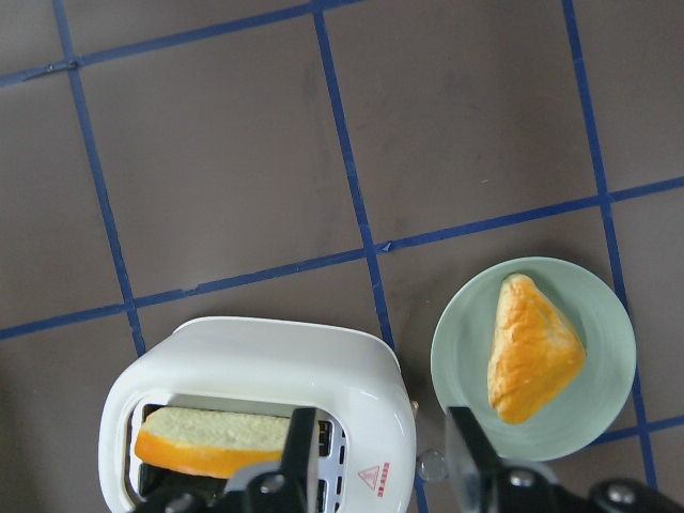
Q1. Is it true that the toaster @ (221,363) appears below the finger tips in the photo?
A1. No.

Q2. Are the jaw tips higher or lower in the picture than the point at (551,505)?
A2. In the picture, the jaw tips appear higher than the point at (551,505).

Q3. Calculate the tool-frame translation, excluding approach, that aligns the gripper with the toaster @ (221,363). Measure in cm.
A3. Move 10cm left and 4cm down.

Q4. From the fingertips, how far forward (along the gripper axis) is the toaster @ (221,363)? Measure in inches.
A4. Approx. 7in.

